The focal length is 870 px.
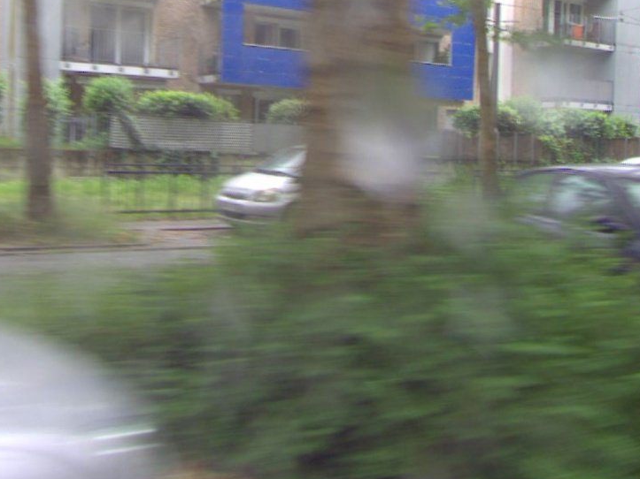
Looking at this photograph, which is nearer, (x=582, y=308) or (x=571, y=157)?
(x=582, y=308)

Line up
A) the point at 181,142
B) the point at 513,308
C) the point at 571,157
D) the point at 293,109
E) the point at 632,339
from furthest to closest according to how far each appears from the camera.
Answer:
the point at 571,157 → the point at 293,109 → the point at 181,142 → the point at 513,308 → the point at 632,339

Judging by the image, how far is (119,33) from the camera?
109ft

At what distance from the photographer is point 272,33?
33.7 metres

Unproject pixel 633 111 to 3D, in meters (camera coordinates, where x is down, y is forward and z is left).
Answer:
(-6.21, 46.52, -15.21)

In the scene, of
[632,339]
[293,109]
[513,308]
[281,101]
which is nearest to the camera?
[632,339]

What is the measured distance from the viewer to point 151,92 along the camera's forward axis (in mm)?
28773

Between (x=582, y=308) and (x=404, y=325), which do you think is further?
(x=582, y=308)

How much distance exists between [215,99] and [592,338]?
92.9 feet

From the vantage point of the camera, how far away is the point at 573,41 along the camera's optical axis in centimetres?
4313

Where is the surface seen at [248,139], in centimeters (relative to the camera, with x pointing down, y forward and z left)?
(-300, 2706, 225)

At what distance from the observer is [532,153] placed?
36230mm

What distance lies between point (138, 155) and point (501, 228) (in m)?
20.4

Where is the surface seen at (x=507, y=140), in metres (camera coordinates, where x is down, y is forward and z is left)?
(-3.70, 35.21, -7.02)

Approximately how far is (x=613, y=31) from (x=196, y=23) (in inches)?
906

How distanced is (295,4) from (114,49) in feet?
23.1

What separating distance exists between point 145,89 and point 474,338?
25.7 meters

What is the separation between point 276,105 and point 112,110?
281 inches

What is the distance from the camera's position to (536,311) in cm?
421

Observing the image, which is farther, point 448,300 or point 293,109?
point 293,109

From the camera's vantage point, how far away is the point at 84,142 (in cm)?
2393

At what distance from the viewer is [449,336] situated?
4.19 meters

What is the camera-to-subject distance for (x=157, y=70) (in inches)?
1189
